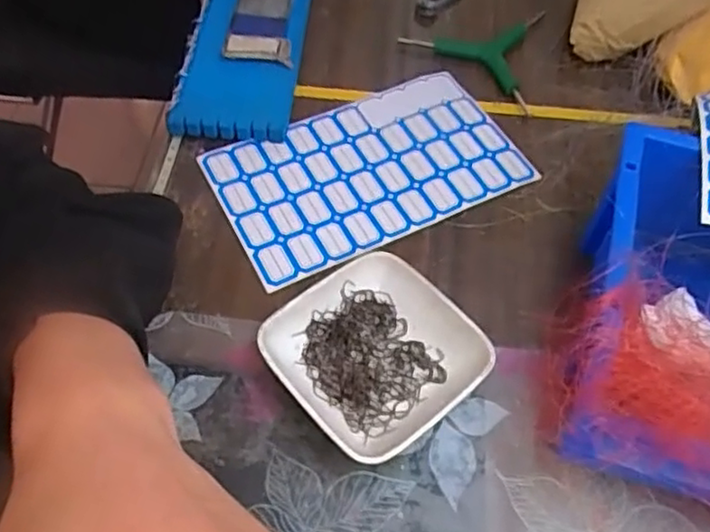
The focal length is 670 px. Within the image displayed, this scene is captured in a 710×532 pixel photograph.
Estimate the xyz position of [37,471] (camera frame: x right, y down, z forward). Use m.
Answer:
(-0.092, 0.060, 0.197)

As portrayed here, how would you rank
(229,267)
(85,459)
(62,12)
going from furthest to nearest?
(62,12) → (229,267) → (85,459)

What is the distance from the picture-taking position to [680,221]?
33.8cm

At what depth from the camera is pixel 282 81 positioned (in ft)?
1.573

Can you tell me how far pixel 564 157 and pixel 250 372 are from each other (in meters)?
0.253

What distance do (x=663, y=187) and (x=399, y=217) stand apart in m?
0.154

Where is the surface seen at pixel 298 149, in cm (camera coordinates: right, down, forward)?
(-3.9, -8.0, 45.8)

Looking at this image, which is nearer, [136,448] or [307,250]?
[136,448]

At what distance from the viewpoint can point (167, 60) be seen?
2.742 feet

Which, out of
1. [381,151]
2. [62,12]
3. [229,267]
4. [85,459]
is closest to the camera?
[85,459]

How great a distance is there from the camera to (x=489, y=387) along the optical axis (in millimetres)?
360

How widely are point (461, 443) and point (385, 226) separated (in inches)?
5.65

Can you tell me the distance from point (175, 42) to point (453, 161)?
19.47 inches

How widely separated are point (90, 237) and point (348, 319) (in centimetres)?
14.1

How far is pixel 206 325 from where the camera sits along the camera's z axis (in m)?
0.375

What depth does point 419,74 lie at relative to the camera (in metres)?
0.503

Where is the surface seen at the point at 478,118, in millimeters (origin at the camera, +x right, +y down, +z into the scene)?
(89, -106, 476)

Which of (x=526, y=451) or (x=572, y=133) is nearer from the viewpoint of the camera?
(x=526, y=451)

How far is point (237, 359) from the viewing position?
0.366m

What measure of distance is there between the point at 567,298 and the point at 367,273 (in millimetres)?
114

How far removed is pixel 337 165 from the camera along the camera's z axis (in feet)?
1.477

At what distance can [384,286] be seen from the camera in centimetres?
38.3

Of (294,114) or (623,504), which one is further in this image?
(294,114)
